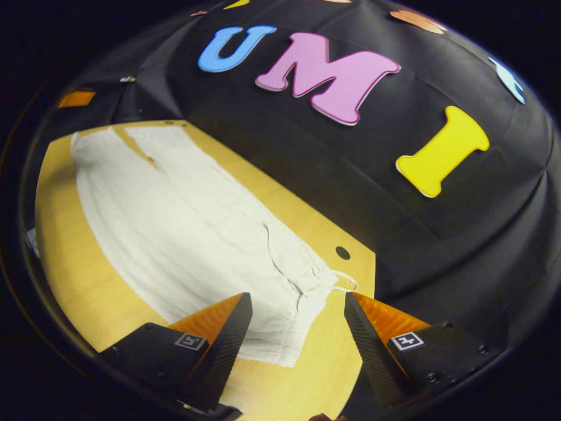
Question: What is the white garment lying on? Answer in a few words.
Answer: a light wooden tabletop

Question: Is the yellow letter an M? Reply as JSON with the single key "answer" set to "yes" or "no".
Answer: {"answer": "no"}

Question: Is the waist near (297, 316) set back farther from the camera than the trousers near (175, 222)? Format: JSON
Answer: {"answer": false}

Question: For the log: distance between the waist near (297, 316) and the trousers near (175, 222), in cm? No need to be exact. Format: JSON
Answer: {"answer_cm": 30}

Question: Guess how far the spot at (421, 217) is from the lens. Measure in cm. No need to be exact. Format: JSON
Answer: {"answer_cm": 44}

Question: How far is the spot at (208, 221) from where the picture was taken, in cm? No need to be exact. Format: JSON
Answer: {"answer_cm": 37}

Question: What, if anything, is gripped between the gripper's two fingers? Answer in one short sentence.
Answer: Nothing is gripped between the two fingers, which are apart.

